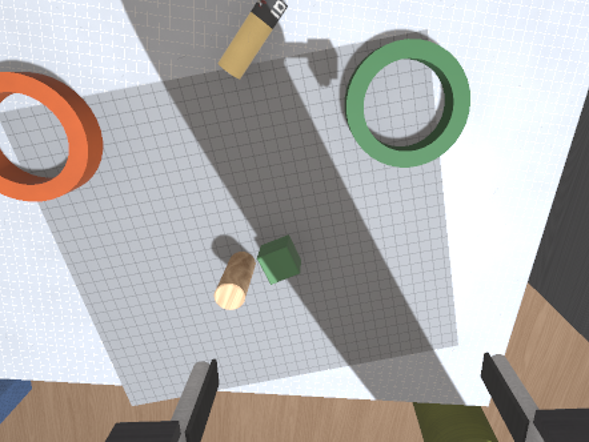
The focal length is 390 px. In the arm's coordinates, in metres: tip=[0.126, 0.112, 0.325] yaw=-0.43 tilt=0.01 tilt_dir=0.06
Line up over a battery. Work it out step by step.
Battery: at (252, 33)
Where the gripper would land: (328, 178)
Offset right in the picture ≈ -0.060 m
Offset up in the picture ≈ 0.123 m
Picture right, in the arm's axes = (cos(yaw), sin(yaw)) = (cos(-0.43), sin(-0.43)) = (0.909, -0.417)
Picture up, in the arm's axes = (-sin(yaw), cos(yaw)) = (0.417, 0.909)
Move = offset right * picture right + offset up * picture up = -0.060 * (0.909, -0.417) + 0.123 * (0.417, 0.909) = (-0.003, 0.137) m
Goal = tip + move = (0.126, 0.112) + (-0.003, 0.137) = (0.123, 0.249) m
Distance to move = sqrt((-0.003)^2 + 0.137^2) = 0.137 m
Lined up already (within 0.02 m)? 0.137 >= 0.02, so no
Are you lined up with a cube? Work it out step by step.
Cube: at (279, 260)
Where the gripper would land: (328, 178)
Offset right in the picture ≈ -0.047 m
Offset up in the picture ≈ -0.069 m
Picture right, in the arm's axes = (cos(yaw), sin(yaw)) = (cos(-0.43), sin(-0.43)) = (0.909, -0.417)
Picture up, in the arm's axes = (-sin(yaw), cos(yaw)) = (0.417, 0.909)
Move = offset right * picture right + offset up * picture up = -0.047 * (0.909, -0.417) + (-0.069) * (0.417, 0.909) = (-0.071, -0.043) m
Goal = tip + move = (0.126, 0.112) + (-0.071, -0.043) = (0.055, 0.069) m
Distance to move = sqrt((-0.071)^2 + (-0.043)^2) = 0.083 m
Lined up (within 0.02 m)? 0.083 >= 0.02, so no
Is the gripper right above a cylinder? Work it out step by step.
Cylinder: at (235, 281)
Where the gripper would land: (328, 178)
Offset right in the picture ≈ -0.083 m
Offset up in the picture ≈ -0.074 m
Picture right, in the arm's axes = (cos(yaw), sin(yaw)) = (cos(-0.43), sin(-0.43)) = (0.909, -0.417)
Picture up, in the arm's axes = (-sin(yaw), cos(yaw)) = (0.417, 0.909)
Move = offset right * picture right + offset up * picture up = -0.083 * (0.909, -0.417) + (-0.074) * (0.417, 0.909) = (-0.106, -0.033) m
Goal = tip + move = (0.126, 0.112) + (-0.106, -0.033) = (0.020, 0.079) m
Distance to move = sqrt((-0.106)^2 + (-0.033)^2) = 0.111 m
Lined up (within 0.02 m)? 0.111 >= 0.02, so no
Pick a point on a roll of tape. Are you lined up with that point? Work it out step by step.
Roll of tape: at (448, 119)
Where the gripper would land: (328, 178)
Offset right in the picture ≈ 0.103 m
Offset up in the picture ≈ 0.057 m
Picture right, in the arm's axes = (cos(yaw), sin(yaw)) = (cos(-0.43), sin(-0.43)) = (0.909, -0.417)
Picture up, in the arm's axes = (-sin(yaw), cos(yaw)) = (0.417, 0.909)
Move = offset right * picture right + offset up * picture up = 0.103 * (0.909, -0.417) + 0.057 * (0.417, 0.909) = (0.117, 0.009) m
Goal = tip + move = (0.126, 0.112) + (0.117, 0.009) = (0.243, 0.121) m
Distance to move = sqrt(0.117^2 + 0.009^2) = 0.117 m
Lined up (within 0.02 m)? 0.117 >= 0.02, so no
